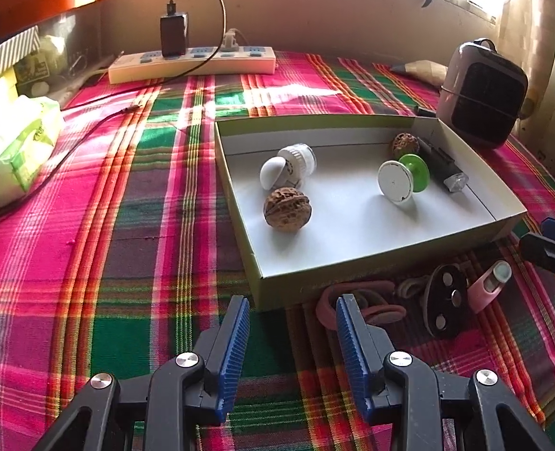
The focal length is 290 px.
<question>What depth would a depth sensor at the camera report for pixel (x=397, y=80)? Report lengths in mm. Number only.</question>
<answer>454</answer>
<question>Order pixel (x=206, y=156) and pixel (x=167, y=342) by distance to the camera: which is closest?</question>
<answer>pixel (x=167, y=342)</answer>
<question>how much behind pixel (x=59, y=325) is pixel (x=206, y=184)
Report lengths in mm. Number only.</question>
<answer>88</answer>
<question>Compute the depth of pixel (x=433, y=252) in camera coordinates. Report lengths in mm. Number only.</question>
<answer>168</answer>
<question>Tell me the distance between the camera and pixel (x=416, y=33). Report lengths in mm. Number only.</question>
<answer>504</answer>
<question>Estimate how far pixel (x=416, y=33) lies from pixel (x=433, y=252) in the physical scene. Report lengths in mm. Number only.</question>
<answer>600</answer>
